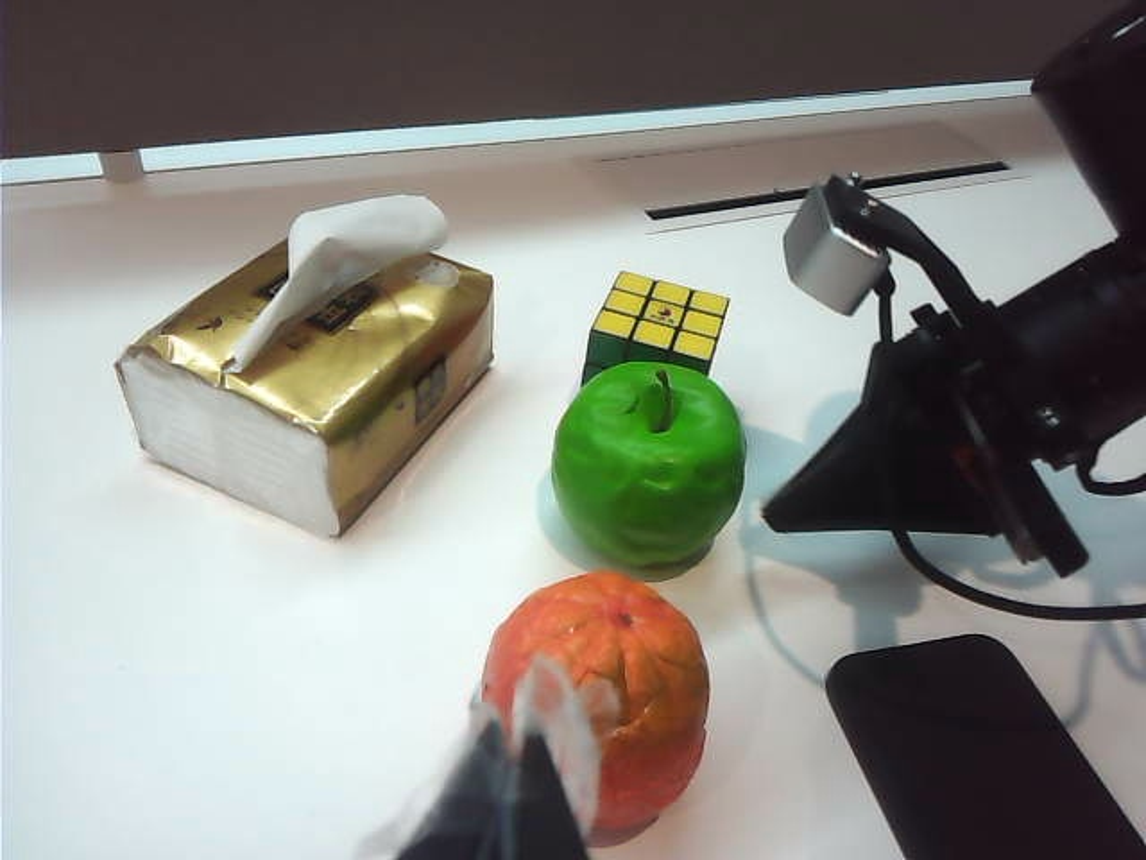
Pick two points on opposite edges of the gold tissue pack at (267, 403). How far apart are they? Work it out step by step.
Actual size ≈ 12.3 cm
Opposite edges: (199, 481), (390, 267)
Size in pixels = √((390 - 199)² + (481 - 267)²) = 287 px
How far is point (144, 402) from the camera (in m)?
0.328
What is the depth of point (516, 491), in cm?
36.6
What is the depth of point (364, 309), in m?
0.350
